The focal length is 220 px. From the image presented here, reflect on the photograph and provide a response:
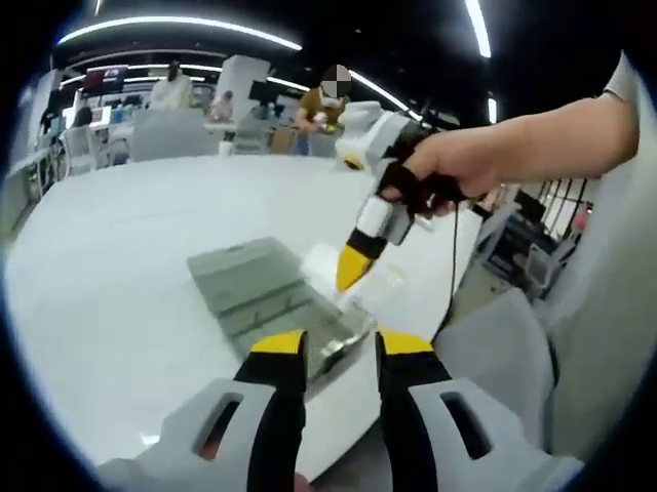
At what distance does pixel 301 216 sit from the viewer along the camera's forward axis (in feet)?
1.880

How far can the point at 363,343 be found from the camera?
0.279 metres

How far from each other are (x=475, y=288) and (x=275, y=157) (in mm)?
2363

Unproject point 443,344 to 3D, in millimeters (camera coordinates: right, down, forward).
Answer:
(166, 170, 284)

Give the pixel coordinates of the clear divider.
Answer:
[382, 285]

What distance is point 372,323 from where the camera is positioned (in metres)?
0.260

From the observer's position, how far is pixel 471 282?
2.153 metres

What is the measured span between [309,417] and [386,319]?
204mm

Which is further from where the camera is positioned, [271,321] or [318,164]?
[318,164]

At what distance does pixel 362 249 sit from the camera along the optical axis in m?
0.195

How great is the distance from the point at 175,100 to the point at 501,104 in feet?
16.127

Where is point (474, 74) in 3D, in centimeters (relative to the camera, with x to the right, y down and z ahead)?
(227.8, -272.8, 230.0)

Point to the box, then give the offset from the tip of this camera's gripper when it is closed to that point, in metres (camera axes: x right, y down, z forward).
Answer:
(269, 299), offset (-0.086, 0.029, 0.137)

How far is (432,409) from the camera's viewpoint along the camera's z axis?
0.149ft

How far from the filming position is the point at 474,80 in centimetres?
245.6

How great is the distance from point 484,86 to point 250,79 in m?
4.614

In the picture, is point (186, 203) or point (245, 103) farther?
point (245, 103)

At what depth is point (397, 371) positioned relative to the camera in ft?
0.226

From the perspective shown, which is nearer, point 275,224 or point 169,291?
point 169,291
